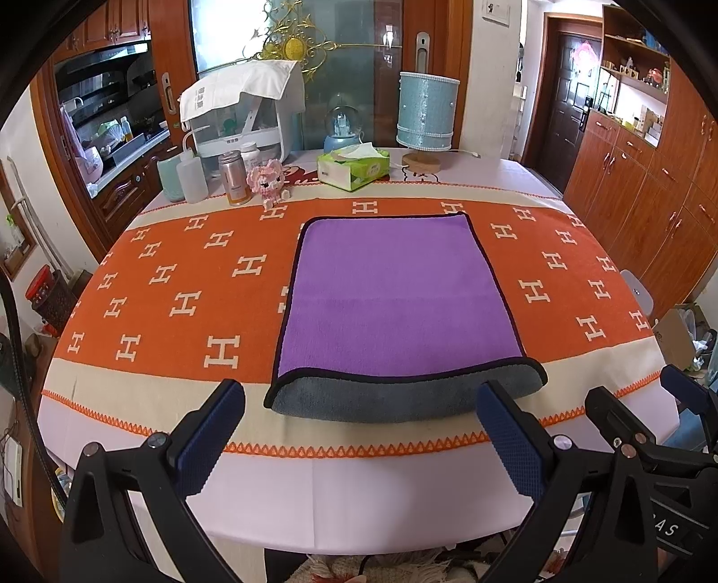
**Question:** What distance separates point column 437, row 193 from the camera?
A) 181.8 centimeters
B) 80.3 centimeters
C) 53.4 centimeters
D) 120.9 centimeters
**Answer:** C) 53.4 centimeters

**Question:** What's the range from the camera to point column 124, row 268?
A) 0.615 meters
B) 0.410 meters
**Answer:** B) 0.410 meters

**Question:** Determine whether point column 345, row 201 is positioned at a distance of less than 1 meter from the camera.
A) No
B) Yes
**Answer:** B) Yes

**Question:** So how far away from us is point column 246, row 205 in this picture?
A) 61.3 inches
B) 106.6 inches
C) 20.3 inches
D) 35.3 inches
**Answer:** C) 20.3 inches

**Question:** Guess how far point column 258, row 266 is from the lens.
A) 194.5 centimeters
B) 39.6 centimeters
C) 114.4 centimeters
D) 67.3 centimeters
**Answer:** B) 39.6 centimeters

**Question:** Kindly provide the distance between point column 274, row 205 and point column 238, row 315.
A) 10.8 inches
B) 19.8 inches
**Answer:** A) 10.8 inches

